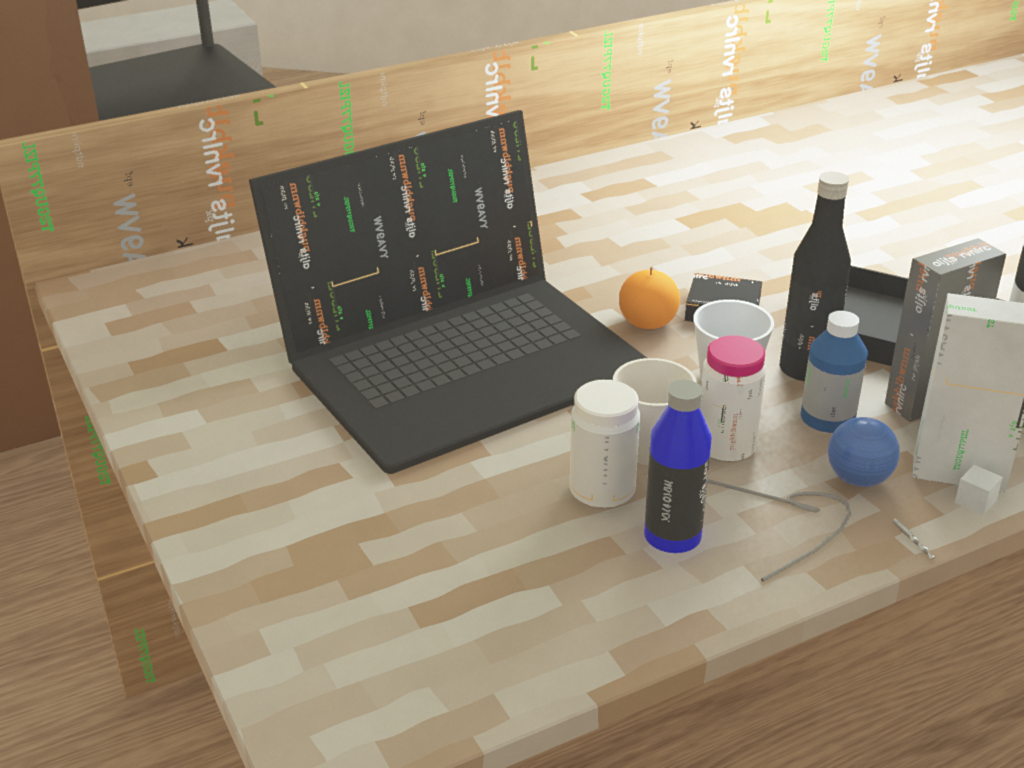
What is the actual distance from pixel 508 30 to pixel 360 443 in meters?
2.861

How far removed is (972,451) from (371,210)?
2.231ft

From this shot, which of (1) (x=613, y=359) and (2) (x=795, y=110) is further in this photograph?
(2) (x=795, y=110)

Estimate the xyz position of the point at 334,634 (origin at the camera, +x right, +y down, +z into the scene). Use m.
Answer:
(-0.153, 0.215, 1.140)

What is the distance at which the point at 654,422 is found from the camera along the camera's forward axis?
1.291m

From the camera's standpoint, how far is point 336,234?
1.455 metres

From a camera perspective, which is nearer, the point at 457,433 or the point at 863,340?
the point at 457,433

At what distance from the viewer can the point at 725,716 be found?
2.017m

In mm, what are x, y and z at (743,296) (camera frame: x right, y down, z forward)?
(271, -102, 1552)

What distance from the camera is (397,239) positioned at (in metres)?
1.496

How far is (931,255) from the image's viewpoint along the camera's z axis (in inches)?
51.98

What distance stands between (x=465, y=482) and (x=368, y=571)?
0.154m

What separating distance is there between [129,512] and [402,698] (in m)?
0.918

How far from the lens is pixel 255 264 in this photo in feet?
5.486

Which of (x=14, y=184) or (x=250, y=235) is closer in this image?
(x=14, y=184)

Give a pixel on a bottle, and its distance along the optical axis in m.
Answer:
[817, 275], 1.378 m

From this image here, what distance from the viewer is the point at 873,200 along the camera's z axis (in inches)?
71.32

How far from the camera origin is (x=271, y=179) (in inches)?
55.16
